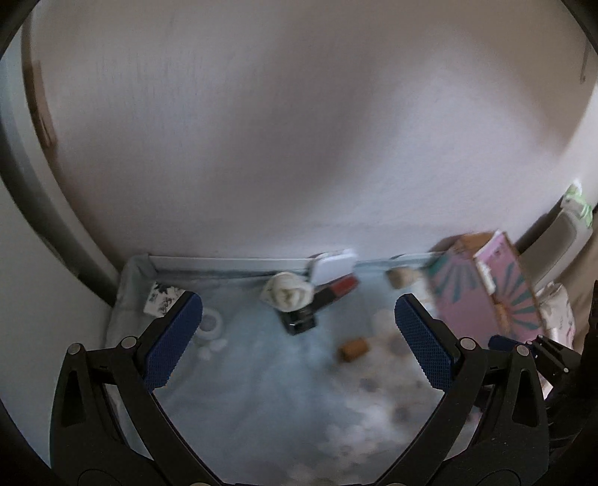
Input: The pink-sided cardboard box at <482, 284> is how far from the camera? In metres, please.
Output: 0.262 metres
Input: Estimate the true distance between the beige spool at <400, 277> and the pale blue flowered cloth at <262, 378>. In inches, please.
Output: 10.4 inches
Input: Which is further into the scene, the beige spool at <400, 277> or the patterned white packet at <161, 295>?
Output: the beige spool
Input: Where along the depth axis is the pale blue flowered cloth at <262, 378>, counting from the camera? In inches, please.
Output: 11.2 inches
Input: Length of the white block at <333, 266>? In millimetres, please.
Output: 73 millimetres
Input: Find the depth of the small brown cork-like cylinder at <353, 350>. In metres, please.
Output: 0.287 metres
